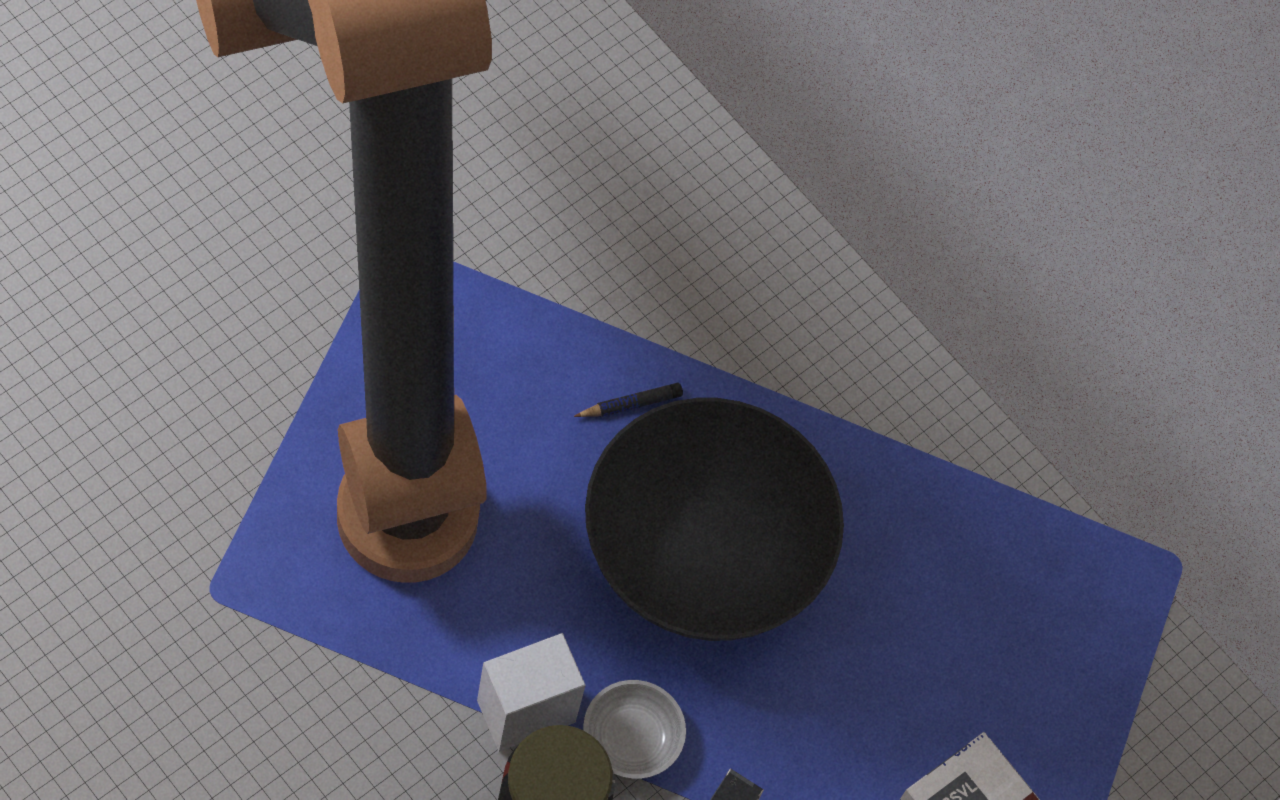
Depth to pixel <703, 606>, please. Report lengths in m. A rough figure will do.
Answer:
2.1 metres
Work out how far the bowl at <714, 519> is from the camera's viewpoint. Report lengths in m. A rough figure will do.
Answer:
2.1 metres
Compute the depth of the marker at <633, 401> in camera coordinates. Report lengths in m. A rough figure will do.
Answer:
2.2 metres
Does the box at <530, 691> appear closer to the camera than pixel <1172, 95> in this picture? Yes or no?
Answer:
Yes
